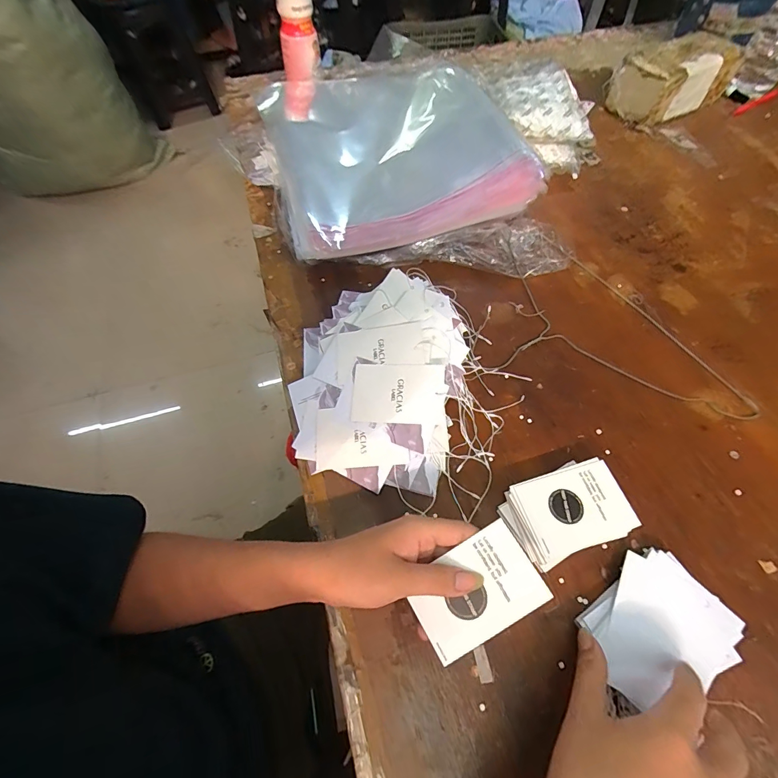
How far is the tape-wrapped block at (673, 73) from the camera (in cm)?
67.8
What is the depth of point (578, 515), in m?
0.329
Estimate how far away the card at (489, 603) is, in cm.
27.5
